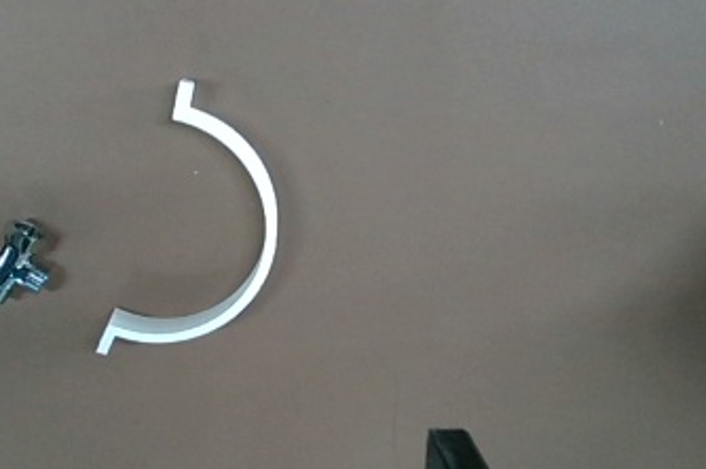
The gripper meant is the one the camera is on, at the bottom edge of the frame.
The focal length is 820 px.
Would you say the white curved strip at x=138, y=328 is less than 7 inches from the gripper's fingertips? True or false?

False.

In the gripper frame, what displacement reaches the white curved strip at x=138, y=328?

Left by 2.4 inches, down by 3.9 inches, forward by 15.2 inches.

